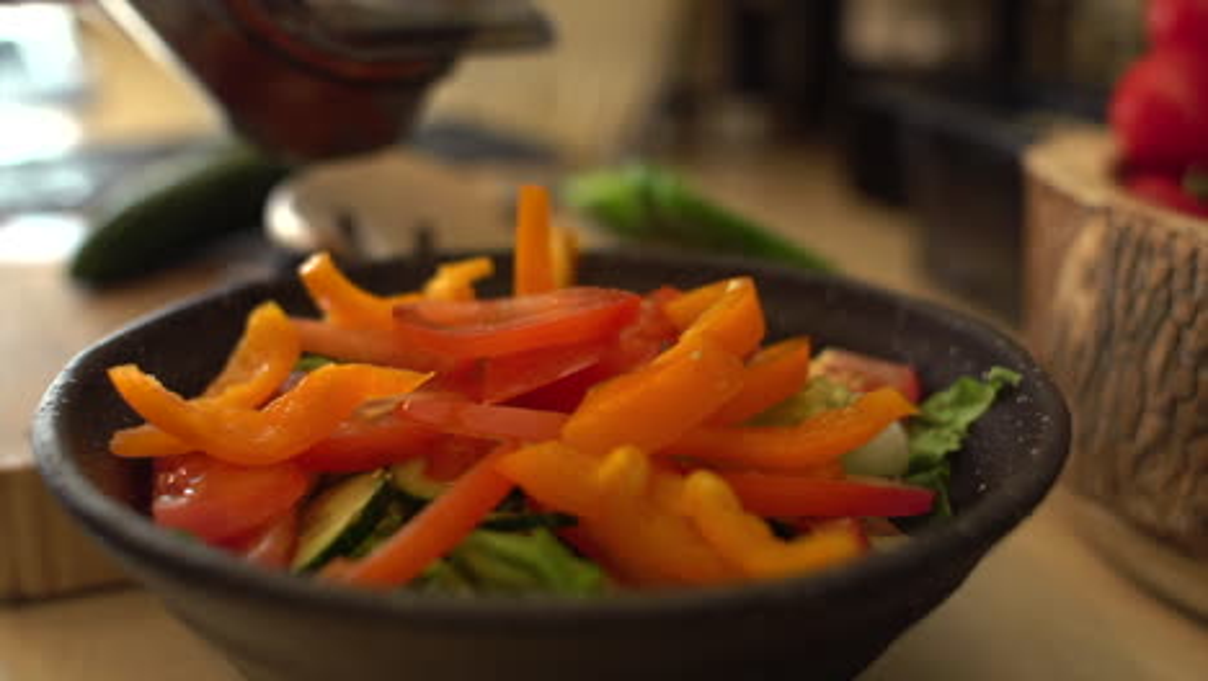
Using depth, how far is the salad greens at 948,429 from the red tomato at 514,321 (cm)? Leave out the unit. 10.5
